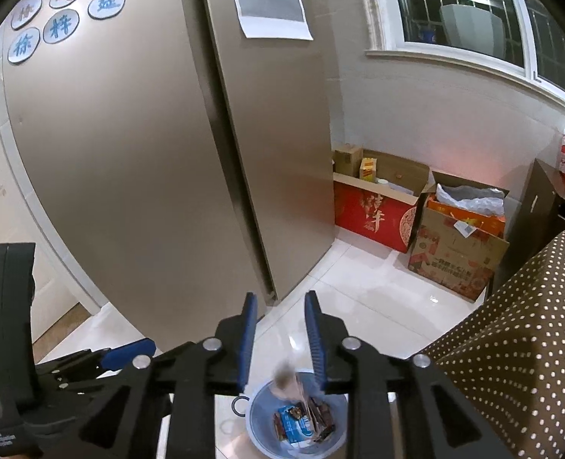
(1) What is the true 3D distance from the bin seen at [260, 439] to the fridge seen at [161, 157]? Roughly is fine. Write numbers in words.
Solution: Six hundred seventy-four millimetres
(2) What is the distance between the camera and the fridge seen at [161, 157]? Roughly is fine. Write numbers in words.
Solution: Four hundred twenty-four millimetres
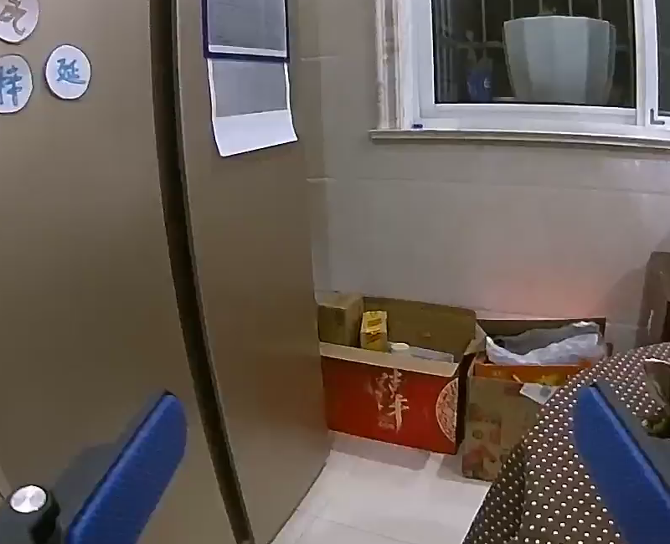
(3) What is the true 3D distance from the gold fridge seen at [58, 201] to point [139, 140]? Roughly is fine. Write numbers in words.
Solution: One hundred seventy-six millimetres
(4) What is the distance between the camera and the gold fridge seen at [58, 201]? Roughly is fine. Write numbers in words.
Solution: Six hundred twenty-three millimetres
